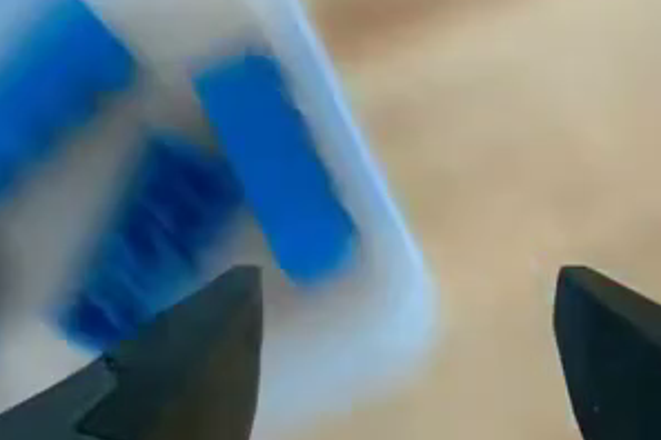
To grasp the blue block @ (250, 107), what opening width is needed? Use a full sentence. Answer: The blue block @ (250, 107) is roughly 0.022 m across.
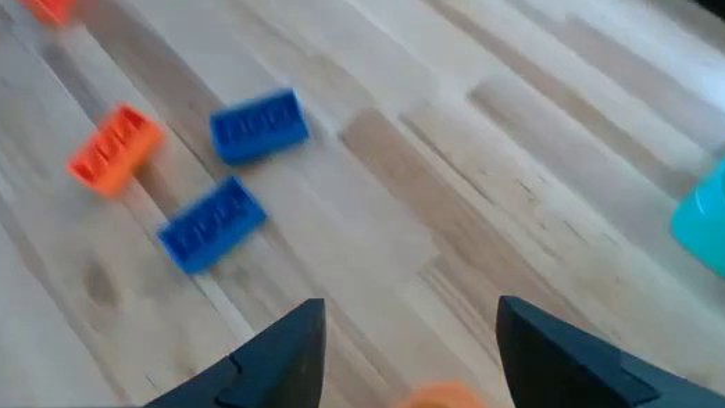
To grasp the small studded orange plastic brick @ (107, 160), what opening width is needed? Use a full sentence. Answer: The small studded orange plastic brick @ (107, 160) is roughly 0.038 m across.
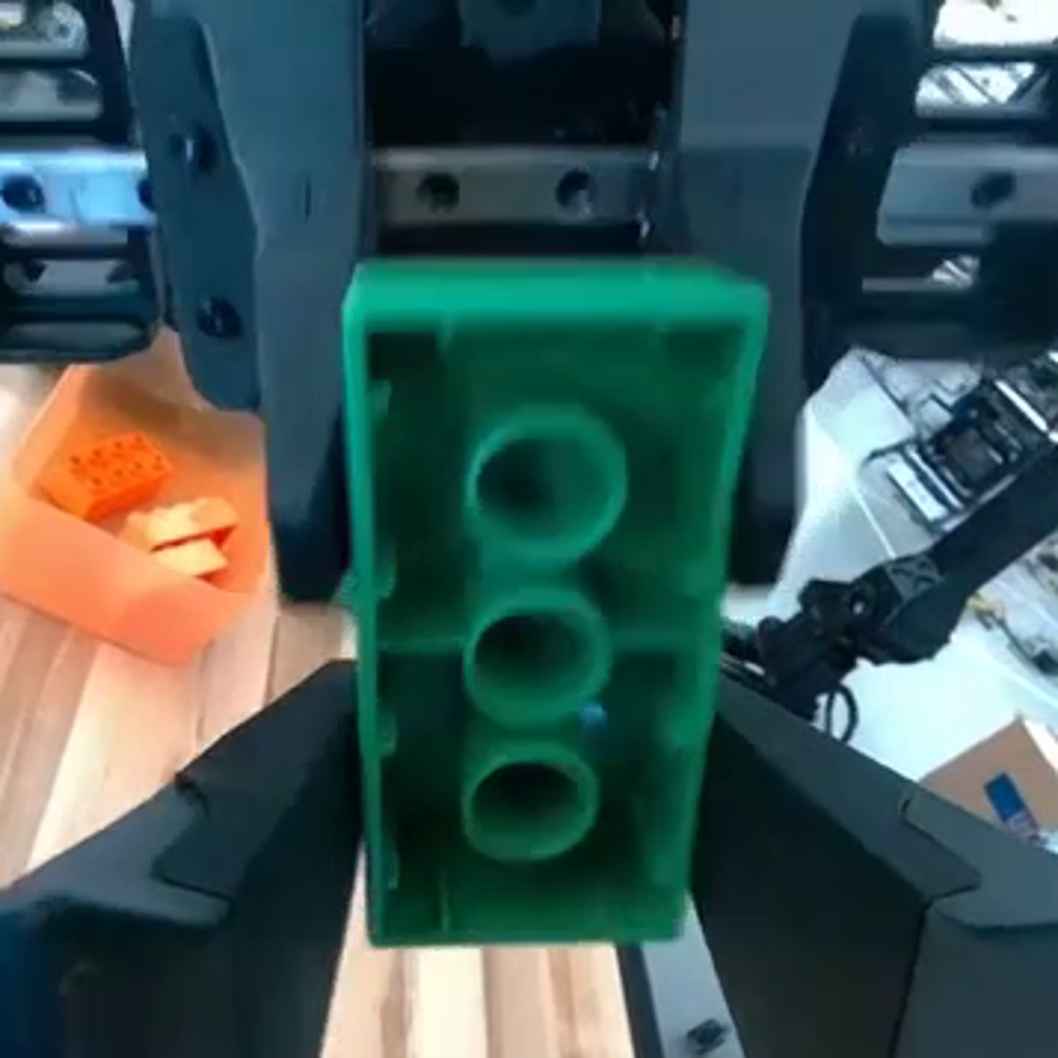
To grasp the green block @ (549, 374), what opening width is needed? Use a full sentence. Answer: The green block @ (549, 374) is roughly 0.034 m across.
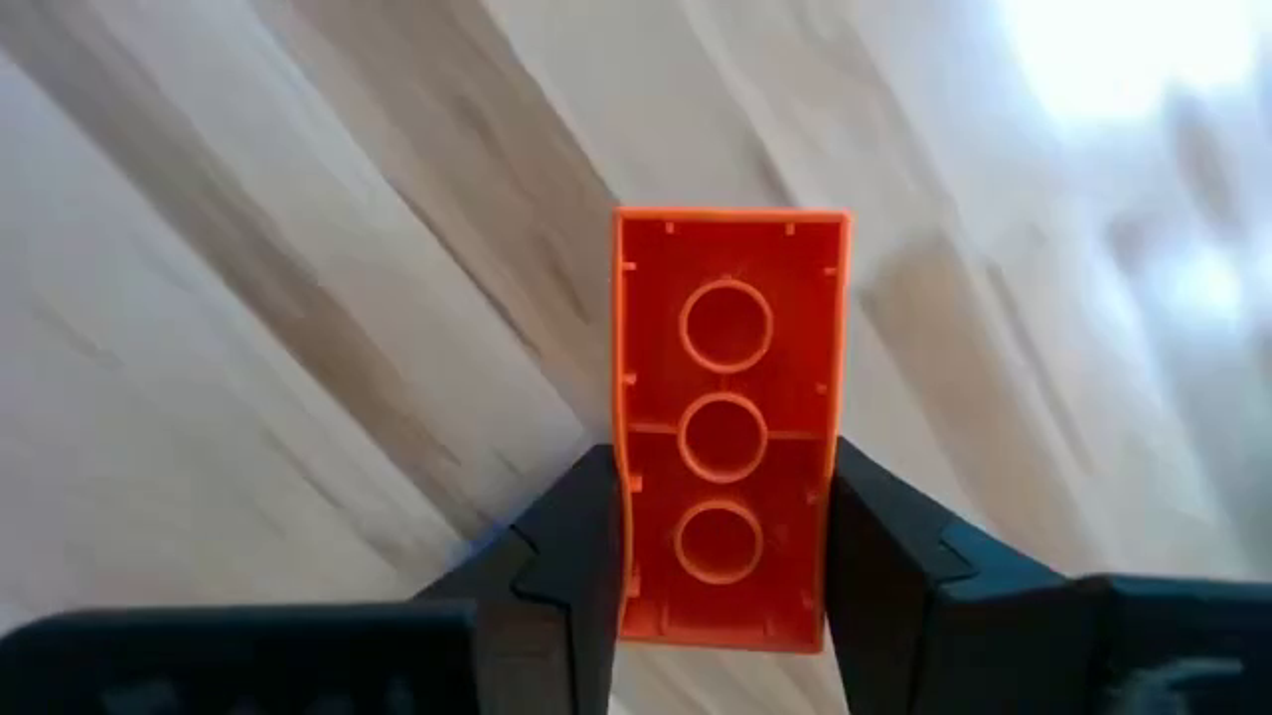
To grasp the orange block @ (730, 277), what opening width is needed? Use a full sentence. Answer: The orange block @ (730, 277) is roughly 0.030 m across.
